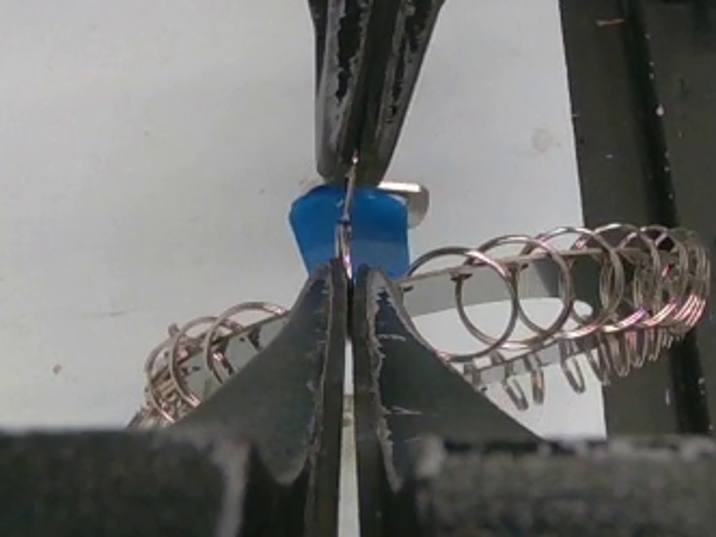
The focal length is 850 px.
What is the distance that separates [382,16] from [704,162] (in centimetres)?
31.3

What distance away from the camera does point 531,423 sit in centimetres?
36.8

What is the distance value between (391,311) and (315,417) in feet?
0.122

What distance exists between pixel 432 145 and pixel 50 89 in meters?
0.210

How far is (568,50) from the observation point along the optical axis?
43.1cm

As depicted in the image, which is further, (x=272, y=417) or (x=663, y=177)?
(x=663, y=177)

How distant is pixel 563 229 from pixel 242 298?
151 millimetres

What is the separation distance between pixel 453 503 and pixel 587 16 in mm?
446

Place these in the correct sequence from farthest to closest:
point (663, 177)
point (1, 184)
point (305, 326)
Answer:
1. point (1, 184)
2. point (663, 177)
3. point (305, 326)

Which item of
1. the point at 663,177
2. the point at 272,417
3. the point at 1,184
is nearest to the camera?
the point at 272,417

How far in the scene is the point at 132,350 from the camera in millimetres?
394

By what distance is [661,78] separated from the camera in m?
0.411

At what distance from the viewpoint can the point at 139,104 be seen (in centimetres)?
44.0

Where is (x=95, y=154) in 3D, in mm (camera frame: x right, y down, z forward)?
(-136, -59, 432)

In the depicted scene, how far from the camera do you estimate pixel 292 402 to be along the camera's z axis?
89 mm

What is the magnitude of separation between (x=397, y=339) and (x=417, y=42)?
0.050m

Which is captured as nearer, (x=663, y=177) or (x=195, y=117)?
(x=663, y=177)

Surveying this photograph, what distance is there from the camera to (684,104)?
40.6cm

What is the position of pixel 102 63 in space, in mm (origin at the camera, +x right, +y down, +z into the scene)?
(-140, -112, 451)

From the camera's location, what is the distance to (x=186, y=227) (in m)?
0.413

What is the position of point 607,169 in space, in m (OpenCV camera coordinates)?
(0.121, -0.048, 0.406)

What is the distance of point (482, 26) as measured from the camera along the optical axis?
1.426 feet

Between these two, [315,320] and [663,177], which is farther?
[663,177]
